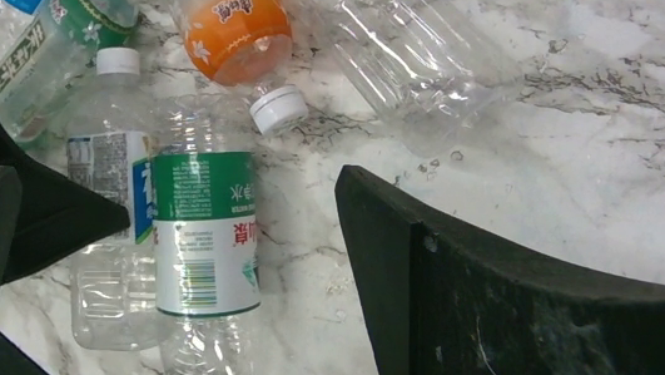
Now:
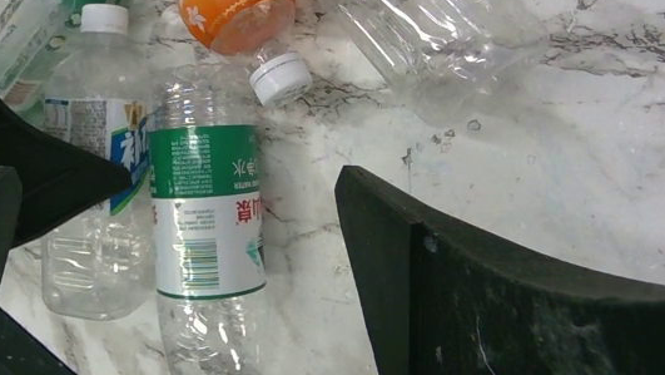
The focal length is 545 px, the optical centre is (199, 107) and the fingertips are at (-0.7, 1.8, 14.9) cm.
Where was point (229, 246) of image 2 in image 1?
[227, 266]
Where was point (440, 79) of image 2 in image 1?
[427, 114]
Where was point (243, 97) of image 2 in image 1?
[241, 125]
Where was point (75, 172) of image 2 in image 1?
[75, 209]
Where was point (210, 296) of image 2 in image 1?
[208, 314]
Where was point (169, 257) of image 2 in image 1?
[170, 277]
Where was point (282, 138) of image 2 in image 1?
[278, 165]
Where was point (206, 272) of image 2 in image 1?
[204, 291]
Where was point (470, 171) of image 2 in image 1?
[453, 198]
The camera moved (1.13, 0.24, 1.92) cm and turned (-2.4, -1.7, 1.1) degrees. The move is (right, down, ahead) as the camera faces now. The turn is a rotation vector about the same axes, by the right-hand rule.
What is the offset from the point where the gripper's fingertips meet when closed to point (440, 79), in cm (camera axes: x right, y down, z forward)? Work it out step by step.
Match in image 1: (427, 114)
Lens distortion: small
Without the rotation = (427, 114) rotated by (2.4, 1.7, -1.1) degrees = (446, 87)
Shift in y = 87 - 79 = 8 px, too small to triangulate
Depth ≈ 27.4 cm
Right of the camera = (x - centre x) * depth / focal length = (440 - 199) * 27.4 / 545 = 12.1 cm
Down from the camera = (y - centre y) * depth / focal length = (79 - 107) * 27.4 / 545 = -1.4 cm
Offset = (right, down, depth) - fingertips = (12.1, -1.4, 27.4) - (-0.7, 1.8, 14.9) = (12.8, -3.2, 12.5) cm
Between the fingers? no
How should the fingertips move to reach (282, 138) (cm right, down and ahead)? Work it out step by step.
Match in image 1: (278, 165)
Lens distortion: small
Without the rotation = (278, 165) rotated by (2.4, 1.7, -1.1) degrees = (295, 141)
Shift in x = 295 - 282 = 13 px
Pixels from centre = 295 - 199 = 96 px
Depth = (focal length * move right - pixels from centre * move ahead) / shift = (545 * 1.13 - 96 * 1.92) / 13 = (615.85 - 184.32) / 13 = 431.53 / 13 = 33.2 cm
Right of the camera = (x - centre x) * depth / focal length = (282 - 199) * 33.2 / 545 = 5.1 cm
Down from the camera = (y - centre y) * depth / focal length = (138 - 107) * 33.2 / 545 = 1.9 cm
Offset = (right, down, depth) - fingertips = (5.1, 1.9, 33.2) - (-0.7, 1.8, 14.9) = (5.8, 0.1, 18.3) cm
Between the fingers? no
